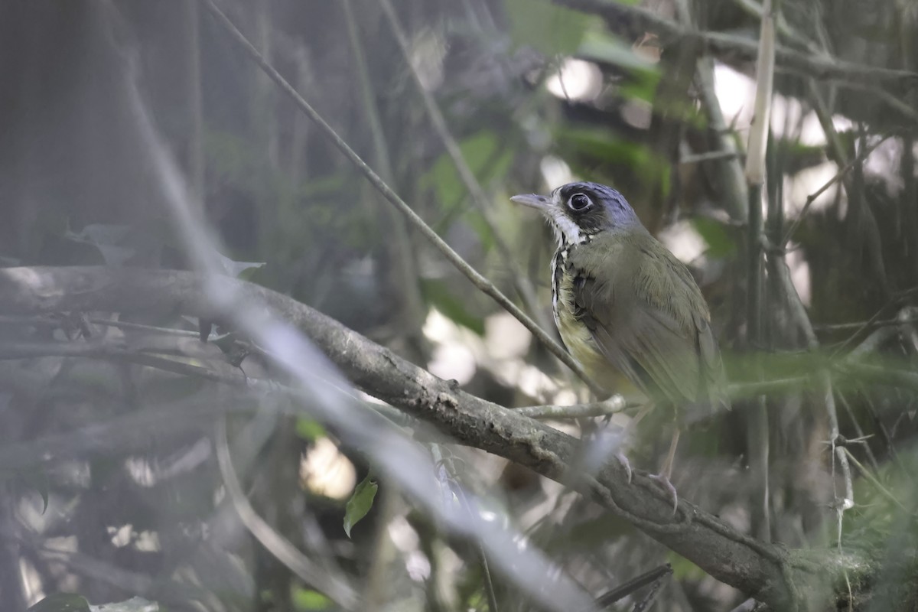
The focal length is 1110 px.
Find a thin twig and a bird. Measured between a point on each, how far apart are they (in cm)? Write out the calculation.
Thin twig: at (275, 538), depth ~ 41.0 cm
Bird: at (629, 306), depth ~ 41.4 cm
Offset in the image plane ~ 15.6 cm
Depth offset = 41.4 - 41.0 = 0.4 cm
Distance = sqrt(offset in the image plane**2 + depth offset**2) = sqrt(15.6**2 + 0.4**2) = 15.6 cm
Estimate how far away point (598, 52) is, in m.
0.496
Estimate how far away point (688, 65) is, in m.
0.492
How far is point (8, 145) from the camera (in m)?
0.263
